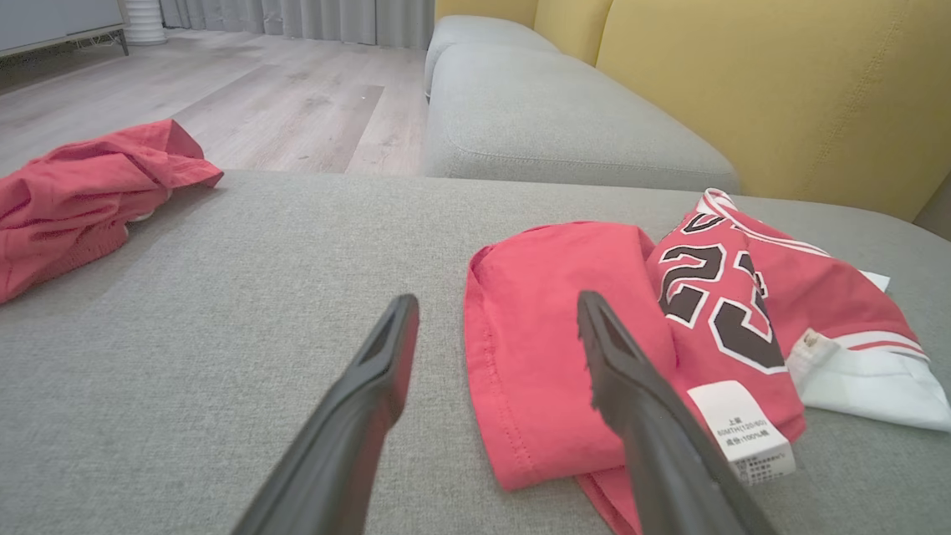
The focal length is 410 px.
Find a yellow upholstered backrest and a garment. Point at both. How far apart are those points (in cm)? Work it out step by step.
Yellow upholstered backrest: at (832, 68), depth ≈ 62.1 cm
Garment: at (45, 219), depth ≈ 23.1 cm
Difference across the image ≈ 85.1 cm
Depth difference = 62.1 − 23.1 = 39.0 cm
Straight-line distance = √(difference across the image² + depth difference²) = √(85.1² + 39.0²) = 93.6 cm
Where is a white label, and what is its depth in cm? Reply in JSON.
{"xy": [754, 445], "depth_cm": 16.0}
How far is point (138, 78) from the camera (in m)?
1.91
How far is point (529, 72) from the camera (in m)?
1.08
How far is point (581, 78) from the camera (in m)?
1.08
